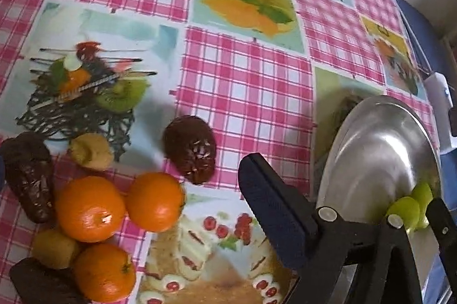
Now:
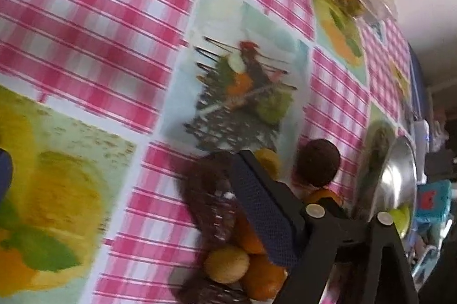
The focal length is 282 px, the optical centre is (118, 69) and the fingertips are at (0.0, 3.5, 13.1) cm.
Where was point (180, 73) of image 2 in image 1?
[15, 79]
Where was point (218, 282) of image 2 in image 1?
[45, 266]
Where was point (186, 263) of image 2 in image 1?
[19, 242]
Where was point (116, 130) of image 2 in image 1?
out of view
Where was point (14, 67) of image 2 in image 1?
out of view
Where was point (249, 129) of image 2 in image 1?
[88, 119]
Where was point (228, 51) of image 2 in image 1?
[63, 54]
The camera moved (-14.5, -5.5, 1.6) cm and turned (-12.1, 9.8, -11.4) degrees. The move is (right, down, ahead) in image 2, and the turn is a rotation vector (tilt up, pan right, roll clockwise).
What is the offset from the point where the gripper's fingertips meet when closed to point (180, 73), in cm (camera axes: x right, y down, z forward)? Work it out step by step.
Same point in image 1: (15, 79)
Lens distortion: small
Without the rotation = (15, 79) rotated by (12.1, -9.8, 11.4) degrees = (-41, -11)
Disparity in x = -41 − 180 = -221 px
Pixels from centre = -41 − 118 = -159 px
Depth = (focal length × move right − pixels from centre × move ahead) / disparity = (282 × (-14.5) − (-159) × 1.6) / (-221) = (-4089 − (-254.4)) / (-221) = -3834.6 / (-221) = 17.4 cm
Right of the camera = (x − centre x) × depth / focal length = (180 − 118) × 17.4 / 282 = 3.8 cm
Down from the camera = (y − centre y) × depth / focal length = (73 − 69) × 17.4 / 282 = 0.2 cm
From the fingertips = (right, down, depth) − fingertips = (3.8, 0.2, 17.4) − (0.0, 3.5, 13.1) = (3.8, -3.3, 4.3) cm
Between the fingers? no
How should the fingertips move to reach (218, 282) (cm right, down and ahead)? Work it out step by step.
Same point in image 1: (45, 266)
Lens distortion: too large to triangulate
Depth ≈ 12.4 cm
Right of the camera ≈ 5.9 cm
Down from the camera ≈ 12.6 cm
From the fingertips = (right, down, depth) − fingertips = (5.9, 12.6, 12.4) − (0.0, 3.5, 13.1) = (5.9, 9.1, -0.7) cm
Between the fingers? no
